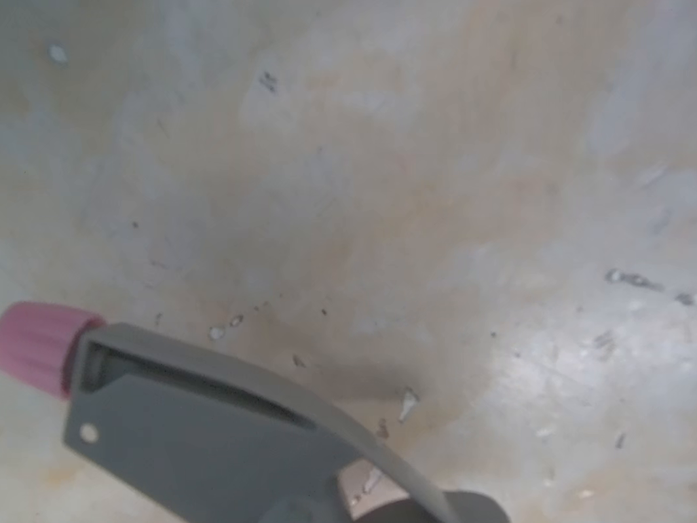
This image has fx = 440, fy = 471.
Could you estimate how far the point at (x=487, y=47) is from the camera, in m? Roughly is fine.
Around 0.08 meters.
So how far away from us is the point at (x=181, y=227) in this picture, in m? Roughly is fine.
Around 0.09 meters.
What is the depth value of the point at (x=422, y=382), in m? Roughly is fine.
Around 0.10 meters.
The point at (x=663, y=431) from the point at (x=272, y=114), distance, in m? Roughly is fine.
Around 0.10 meters.
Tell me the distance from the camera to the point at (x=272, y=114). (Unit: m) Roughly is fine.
Around 0.09 meters.
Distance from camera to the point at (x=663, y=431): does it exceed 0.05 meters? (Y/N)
Y.
